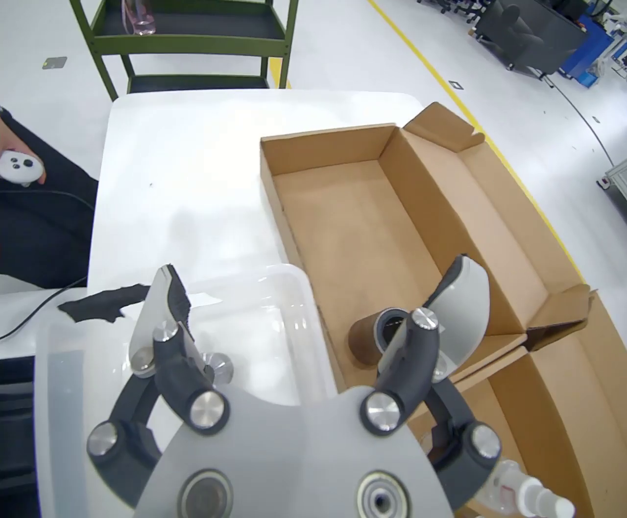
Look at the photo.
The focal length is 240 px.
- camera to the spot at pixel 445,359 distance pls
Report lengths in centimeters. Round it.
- 8 cm
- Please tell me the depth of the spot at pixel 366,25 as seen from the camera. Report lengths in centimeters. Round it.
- 210 cm
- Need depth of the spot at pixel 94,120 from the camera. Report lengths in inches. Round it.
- 46 in
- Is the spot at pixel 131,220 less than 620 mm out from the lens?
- Yes
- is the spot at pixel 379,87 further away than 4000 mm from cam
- No
